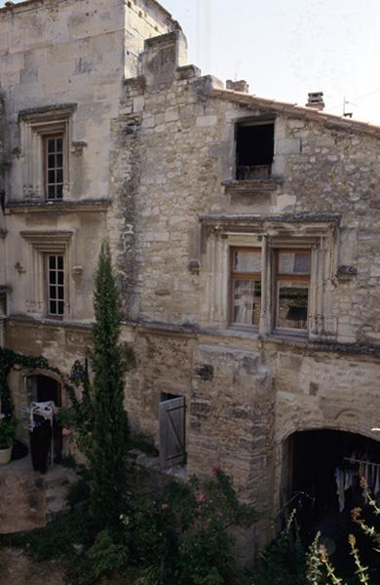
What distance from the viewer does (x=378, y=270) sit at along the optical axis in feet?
26.4

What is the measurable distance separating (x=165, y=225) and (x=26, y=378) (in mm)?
6091

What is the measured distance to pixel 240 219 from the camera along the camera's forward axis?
9211 millimetres

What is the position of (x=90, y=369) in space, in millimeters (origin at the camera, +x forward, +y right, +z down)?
(11789, -2413, 1848)

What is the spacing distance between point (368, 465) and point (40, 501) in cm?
722

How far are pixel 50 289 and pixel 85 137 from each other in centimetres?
392

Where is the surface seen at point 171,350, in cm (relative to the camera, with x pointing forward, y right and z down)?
(1044, -39, 124)

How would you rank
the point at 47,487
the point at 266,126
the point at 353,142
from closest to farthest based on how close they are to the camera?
1. the point at 353,142
2. the point at 266,126
3. the point at 47,487

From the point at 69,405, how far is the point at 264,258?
21.1 ft

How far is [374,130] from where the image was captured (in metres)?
7.86

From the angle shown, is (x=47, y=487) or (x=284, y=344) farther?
(x=47, y=487)

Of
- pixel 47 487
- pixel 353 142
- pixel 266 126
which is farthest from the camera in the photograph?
pixel 47 487

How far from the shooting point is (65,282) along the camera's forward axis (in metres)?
12.1

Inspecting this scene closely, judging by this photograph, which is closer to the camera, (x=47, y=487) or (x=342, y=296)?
(x=342, y=296)

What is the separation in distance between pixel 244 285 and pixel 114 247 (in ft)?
10.7

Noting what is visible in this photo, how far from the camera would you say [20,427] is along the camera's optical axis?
43.8ft

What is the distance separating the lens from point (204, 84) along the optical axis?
31.8ft

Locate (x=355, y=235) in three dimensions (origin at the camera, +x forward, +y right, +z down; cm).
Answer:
(821, 278, -96)

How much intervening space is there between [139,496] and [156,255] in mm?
4982

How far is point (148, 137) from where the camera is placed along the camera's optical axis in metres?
10.5

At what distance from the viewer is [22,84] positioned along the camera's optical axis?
12266 mm

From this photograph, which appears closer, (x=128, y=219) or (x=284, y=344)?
(x=284, y=344)

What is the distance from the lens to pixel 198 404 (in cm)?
952
